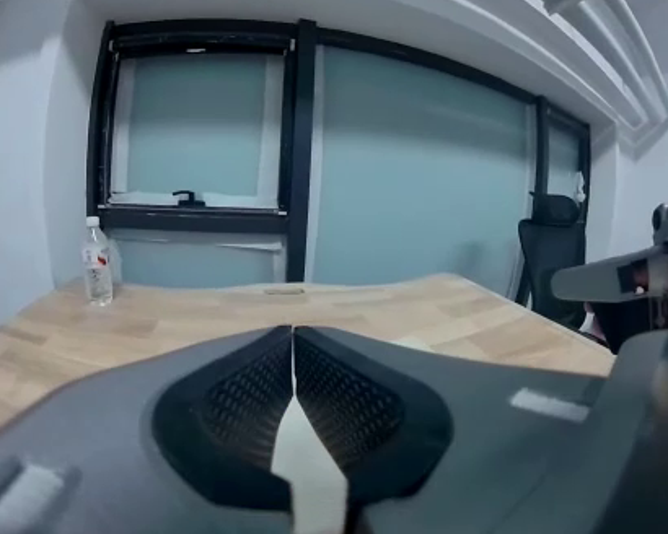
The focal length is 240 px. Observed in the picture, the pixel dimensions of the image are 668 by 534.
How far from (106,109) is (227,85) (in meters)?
0.551

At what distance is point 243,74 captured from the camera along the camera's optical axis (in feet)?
2.606

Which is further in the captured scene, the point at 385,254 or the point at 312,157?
the point at 385,254

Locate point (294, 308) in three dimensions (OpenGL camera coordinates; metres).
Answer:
(-0.102, -0.111, -0.649)

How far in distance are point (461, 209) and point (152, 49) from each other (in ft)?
5.781

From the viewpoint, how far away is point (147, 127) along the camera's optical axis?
0.750 m

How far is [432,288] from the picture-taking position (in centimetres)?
84.3

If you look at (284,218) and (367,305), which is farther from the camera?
(284,218)

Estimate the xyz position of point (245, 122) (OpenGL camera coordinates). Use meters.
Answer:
(-0.371, 0.608, -0.876)

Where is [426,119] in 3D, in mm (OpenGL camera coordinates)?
(507, 736, -1111)

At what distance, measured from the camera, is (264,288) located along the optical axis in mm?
733

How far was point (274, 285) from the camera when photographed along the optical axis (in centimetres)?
76.8

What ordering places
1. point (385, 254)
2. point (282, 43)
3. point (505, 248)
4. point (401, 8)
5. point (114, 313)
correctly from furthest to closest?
point (505, 248)
point (385, 254)
point (282, 43)
point (401, 8)
point (114, 313)

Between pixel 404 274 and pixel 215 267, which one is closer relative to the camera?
pixel 215 267

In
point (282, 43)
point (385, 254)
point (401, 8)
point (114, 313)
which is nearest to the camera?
point (114, 313)

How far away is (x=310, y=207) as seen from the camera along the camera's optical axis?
1079 millimetres

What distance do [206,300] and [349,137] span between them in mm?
908

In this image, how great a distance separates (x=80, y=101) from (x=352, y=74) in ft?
3.978

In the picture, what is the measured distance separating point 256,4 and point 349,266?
124.3 centimetres

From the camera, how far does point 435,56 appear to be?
0.963 meters

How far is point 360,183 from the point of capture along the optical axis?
3.664 feet

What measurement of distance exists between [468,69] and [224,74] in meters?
1.326

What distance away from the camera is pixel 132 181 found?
0.811 metres
